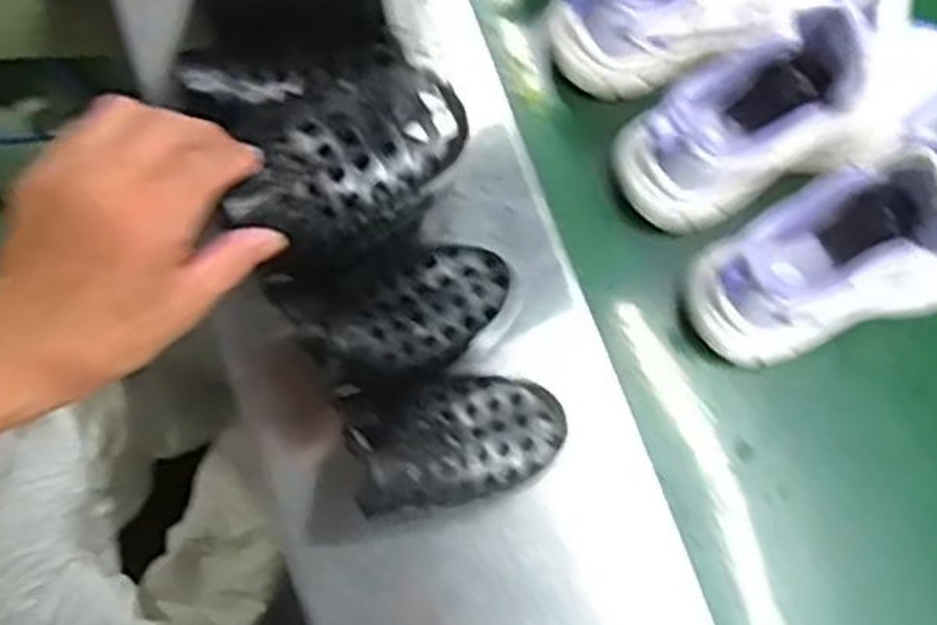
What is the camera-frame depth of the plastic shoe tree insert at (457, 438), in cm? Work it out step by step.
Opposite edges: (355, 456), (565, 414)
True size parallel to the image plane ≈ 11.9 cm
Size in pixels = √((565 − 355)² + (456 − 414)²) = 214 px
Focal length ≈ 940 px
Depth = focal length × true size / size in pixels = 940 × 11.9 / 214 = 52.3 cm
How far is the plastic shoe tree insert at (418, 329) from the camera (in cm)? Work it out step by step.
Opposite edges: (331, 382), (504, 260)
True size parallel to the image plane ≈ 12.4 cm
Size in pixels = √((504 − 331)² + (382 − 260)²) = 212 px
Depth = focal length × true size / size in pixels = 940 × 12.4 / 212 = 55.0 cm
